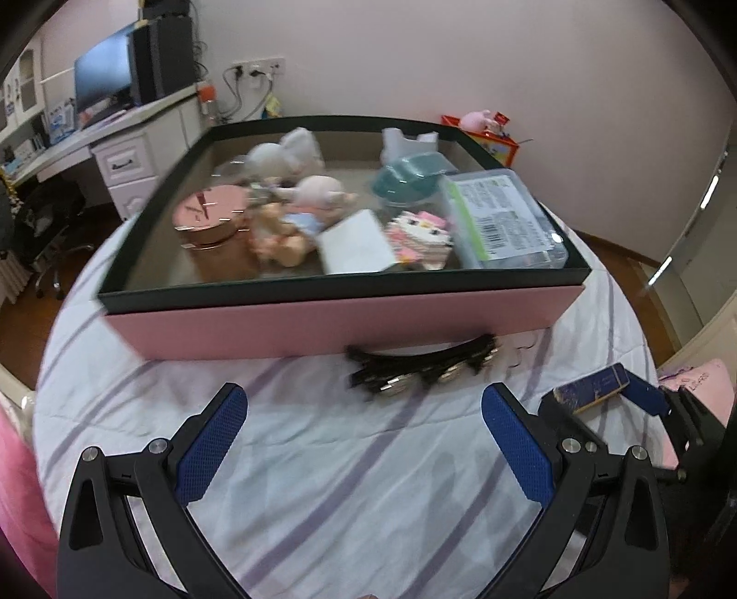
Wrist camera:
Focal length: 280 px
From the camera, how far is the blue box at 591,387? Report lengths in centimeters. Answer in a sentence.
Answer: The blue box at 591,387 has a depth from the camera of 13 cm.
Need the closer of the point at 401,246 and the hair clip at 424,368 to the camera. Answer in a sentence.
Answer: Comparing the point at 401,246 and the hair clip at 424,368, the smaller distance from the camera belongs to the hair clip at 424,368.
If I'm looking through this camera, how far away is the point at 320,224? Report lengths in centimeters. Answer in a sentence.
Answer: The z-distance from the camera to the point at 320,224 is 18 cm.
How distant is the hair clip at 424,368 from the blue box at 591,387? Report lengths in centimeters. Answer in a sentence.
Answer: Measured in 3D, the distance from the blue box at 591,387 to the hair clip at 424,368 is 11 cm.
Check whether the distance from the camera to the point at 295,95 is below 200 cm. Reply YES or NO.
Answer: YES
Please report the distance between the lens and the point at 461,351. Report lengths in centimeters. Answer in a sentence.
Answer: From the lens, the point at 461,351 is about 15 cm away.
